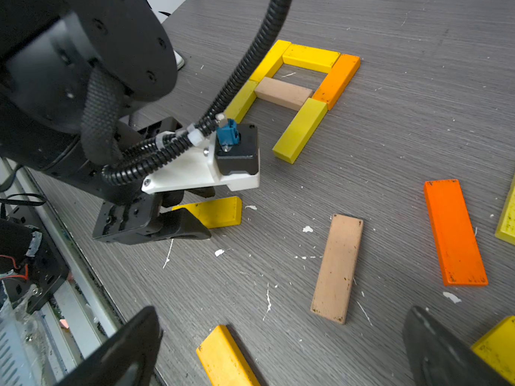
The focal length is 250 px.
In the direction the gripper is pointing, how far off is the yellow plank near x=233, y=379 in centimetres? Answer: 5.7cm
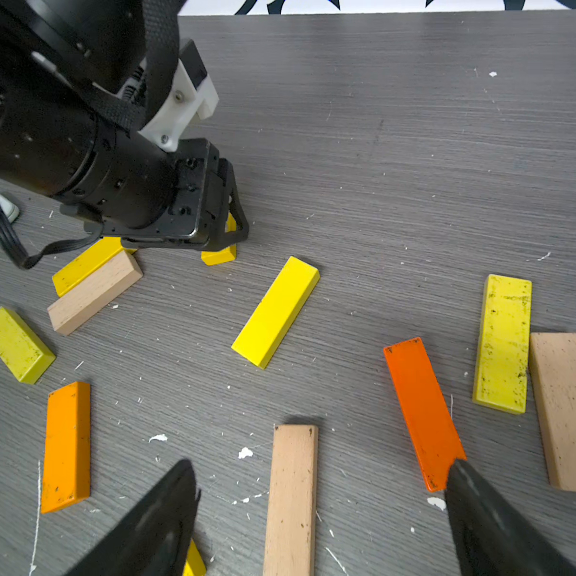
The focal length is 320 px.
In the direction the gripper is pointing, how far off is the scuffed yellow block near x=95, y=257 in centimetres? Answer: 24.9cm
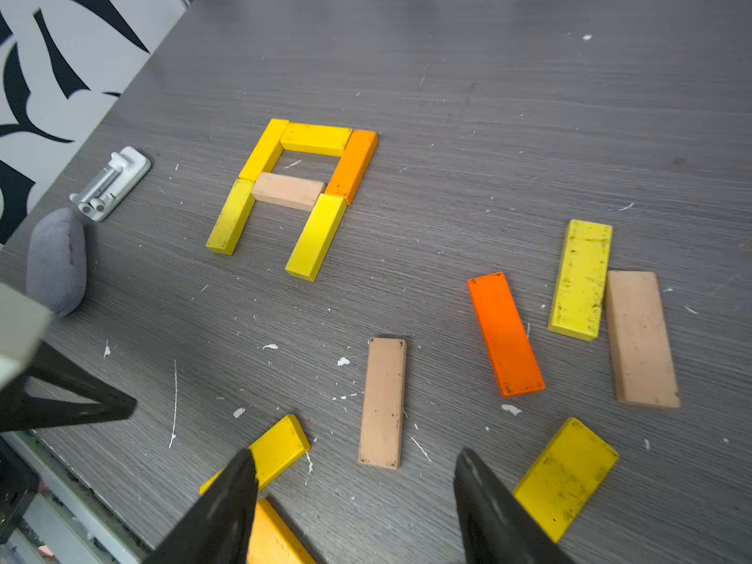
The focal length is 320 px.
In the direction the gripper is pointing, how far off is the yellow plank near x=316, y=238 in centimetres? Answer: 24.7cm
